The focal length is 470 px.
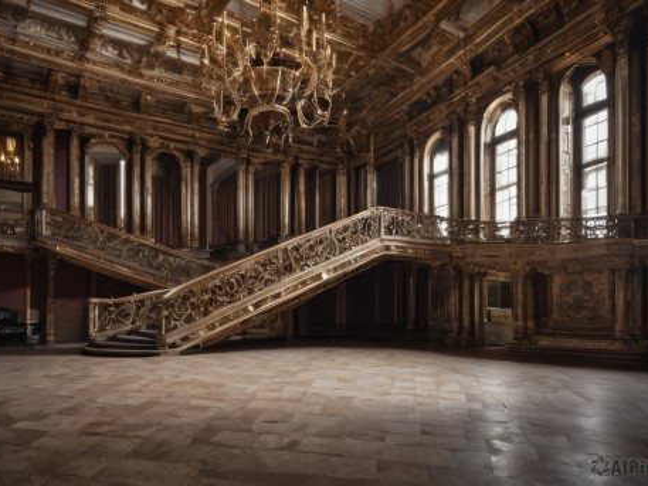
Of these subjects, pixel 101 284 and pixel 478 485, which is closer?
pixel 478 485

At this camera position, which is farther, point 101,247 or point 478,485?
point 101,247

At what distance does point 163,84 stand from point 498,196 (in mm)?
9299

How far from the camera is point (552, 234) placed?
379 inches

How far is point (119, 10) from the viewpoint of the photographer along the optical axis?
964cm

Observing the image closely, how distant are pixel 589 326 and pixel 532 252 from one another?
1695 mm

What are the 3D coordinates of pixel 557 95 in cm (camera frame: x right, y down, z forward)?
(489, -310, 1013)

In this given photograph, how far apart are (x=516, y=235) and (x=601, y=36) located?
4.03 metres

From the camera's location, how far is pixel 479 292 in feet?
36.6

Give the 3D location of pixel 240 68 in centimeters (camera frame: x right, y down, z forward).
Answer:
(-126, -261, 691)

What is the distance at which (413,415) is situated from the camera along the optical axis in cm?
445

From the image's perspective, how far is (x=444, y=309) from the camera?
39.2 feet

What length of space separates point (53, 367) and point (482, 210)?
32.3 ft

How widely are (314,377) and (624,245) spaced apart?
5.98 meters

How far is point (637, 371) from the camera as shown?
294 inches

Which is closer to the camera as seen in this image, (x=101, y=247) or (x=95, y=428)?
(x=95, y=428)

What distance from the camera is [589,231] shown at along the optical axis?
9.15 m

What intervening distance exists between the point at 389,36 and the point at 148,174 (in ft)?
24.9

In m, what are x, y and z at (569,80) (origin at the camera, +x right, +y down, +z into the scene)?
(5.11, -3.41, 10.12)

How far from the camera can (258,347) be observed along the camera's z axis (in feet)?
34.1

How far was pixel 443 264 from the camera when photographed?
1128 centimetres

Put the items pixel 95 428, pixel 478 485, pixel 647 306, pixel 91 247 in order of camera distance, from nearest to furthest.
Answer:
pixel 478 485, pixel 95 428, pixel 647 306, pixel 91 247

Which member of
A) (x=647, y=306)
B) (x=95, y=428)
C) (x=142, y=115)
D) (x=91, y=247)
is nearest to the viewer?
(x=95, y=428)
